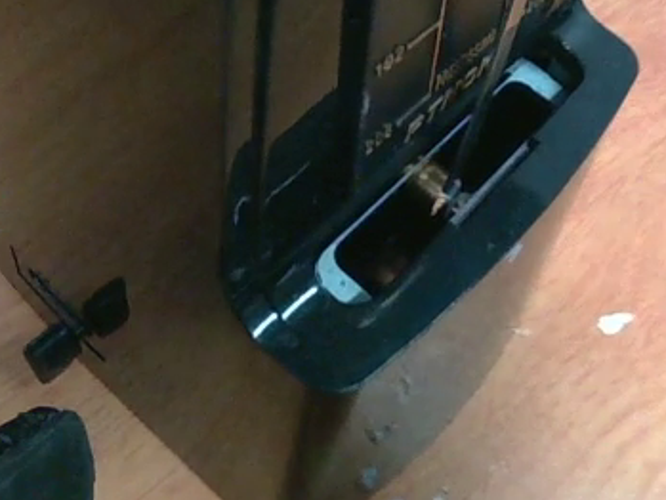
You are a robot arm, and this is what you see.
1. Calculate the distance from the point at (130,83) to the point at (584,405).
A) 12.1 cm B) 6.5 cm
A
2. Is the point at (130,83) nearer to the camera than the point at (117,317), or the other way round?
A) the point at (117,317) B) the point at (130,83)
B
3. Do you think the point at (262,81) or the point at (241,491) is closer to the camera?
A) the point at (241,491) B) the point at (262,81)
B
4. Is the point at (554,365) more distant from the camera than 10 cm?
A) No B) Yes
B
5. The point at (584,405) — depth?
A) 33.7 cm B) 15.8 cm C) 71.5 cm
B
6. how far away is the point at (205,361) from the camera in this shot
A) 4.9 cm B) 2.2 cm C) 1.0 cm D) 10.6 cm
D
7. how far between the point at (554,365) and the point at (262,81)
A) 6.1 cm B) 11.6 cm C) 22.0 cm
B
